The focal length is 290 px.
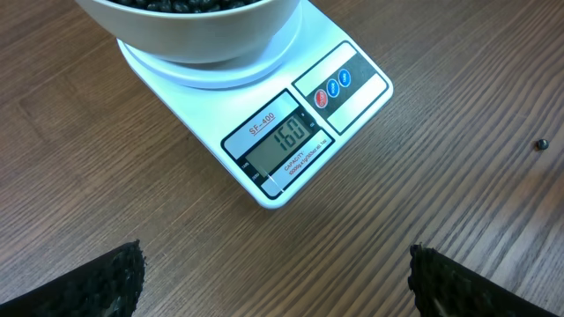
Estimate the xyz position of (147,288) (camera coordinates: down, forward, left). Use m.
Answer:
(0.085, 0.188, 0.090)

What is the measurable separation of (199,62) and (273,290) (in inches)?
6.27

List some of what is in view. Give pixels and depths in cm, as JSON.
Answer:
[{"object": "scale", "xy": [291, 132], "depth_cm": 21.2}]

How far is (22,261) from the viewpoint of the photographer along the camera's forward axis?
0.183 m

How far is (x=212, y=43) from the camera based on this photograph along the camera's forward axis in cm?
15.5

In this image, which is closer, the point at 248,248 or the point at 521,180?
the point at 248,248

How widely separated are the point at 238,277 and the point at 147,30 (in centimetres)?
16.0

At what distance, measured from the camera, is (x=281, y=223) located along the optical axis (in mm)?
212

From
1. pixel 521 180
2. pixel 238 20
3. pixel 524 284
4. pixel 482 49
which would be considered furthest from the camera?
pixel 482 49

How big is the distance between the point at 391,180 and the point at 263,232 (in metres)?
0.112

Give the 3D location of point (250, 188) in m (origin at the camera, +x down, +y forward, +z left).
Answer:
(0.020, 0.198, 0.023)

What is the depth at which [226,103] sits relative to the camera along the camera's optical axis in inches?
8.18

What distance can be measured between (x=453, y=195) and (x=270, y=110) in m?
0.167

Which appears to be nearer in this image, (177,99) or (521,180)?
(177,99)

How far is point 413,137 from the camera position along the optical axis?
248mm

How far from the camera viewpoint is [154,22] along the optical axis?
0.430 feet

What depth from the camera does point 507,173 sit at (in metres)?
0.250

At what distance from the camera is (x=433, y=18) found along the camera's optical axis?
0.962ft
